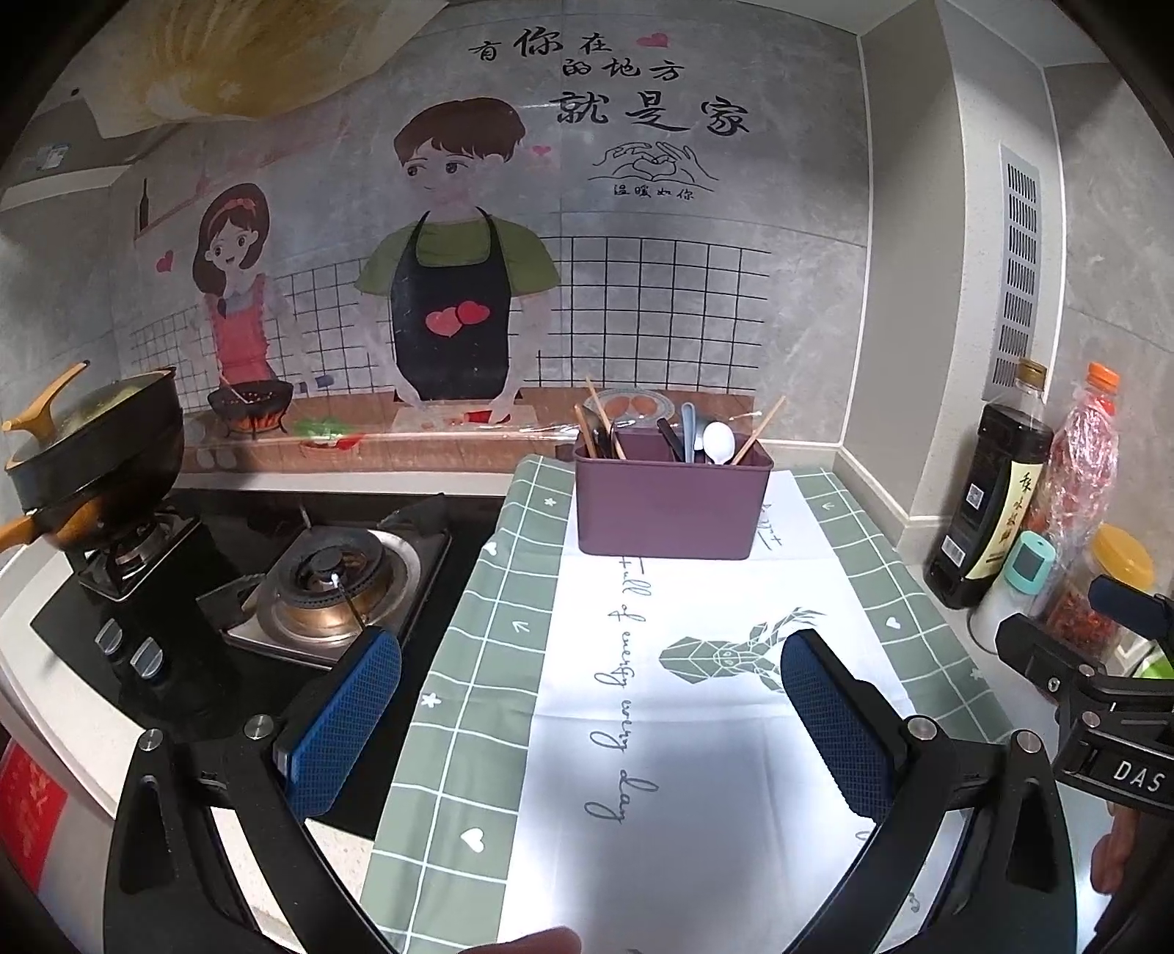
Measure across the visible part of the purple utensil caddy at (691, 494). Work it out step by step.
Physical size ≈ 18.1 cm
Opposite edges: (576, 490), (763, 497)
Size in the image = sqrt((763 - 576)^2 + (497 - 490)^2) = 187 px
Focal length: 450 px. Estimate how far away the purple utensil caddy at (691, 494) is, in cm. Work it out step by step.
Distance from the camera = focal length * physical size / size in the image = 450 * 18.1 / 187 = 43.6 cm
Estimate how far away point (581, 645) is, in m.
0.356
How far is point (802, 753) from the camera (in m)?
0.254
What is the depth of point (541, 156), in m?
0.423
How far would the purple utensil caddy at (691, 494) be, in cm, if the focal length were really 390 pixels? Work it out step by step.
Distance from the camera = focal length * physical size / size in the image = 390 * 18.1 / 187 = 37.7 cm
